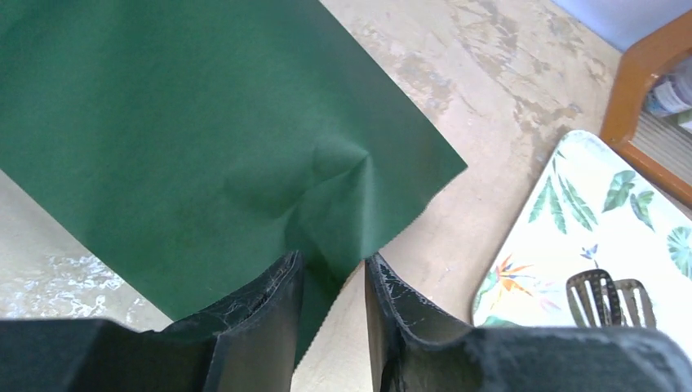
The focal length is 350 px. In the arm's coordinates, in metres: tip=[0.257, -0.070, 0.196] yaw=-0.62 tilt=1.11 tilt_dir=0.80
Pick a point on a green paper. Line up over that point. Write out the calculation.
Green paper: at (217, 142)
Spot straight below the gripper: (283, 273)
Offset right in the picture ~ -0.055 m
Offset up in the picture ~ 0.067 m
Picture right, in the arm's axes = (cos(yaw), sin(yaw)) = (cos(-0.62), sin(-0.62)) = (0.814, -0.581)
Picture up, in the arm's axes = (-sin(yaw), cos(yaw)) = (0.581, 0.814)
Move = offset right * picture right + offset up * picture up = -0.055 * (0.814, -0.581) + 0.067 * (0.581, 0.814) = (-0.006, 0.086) m
Goal = tip + move = (0.257, -0.070) + (-0.006, 0.086) = (0.251, 0.016) m
Length of the move = sqrt((-0.006)**2 + 0.086**2) = 0.086 m
Lined up already (within 0.02 m)? 0.086 >= 0.02, so no
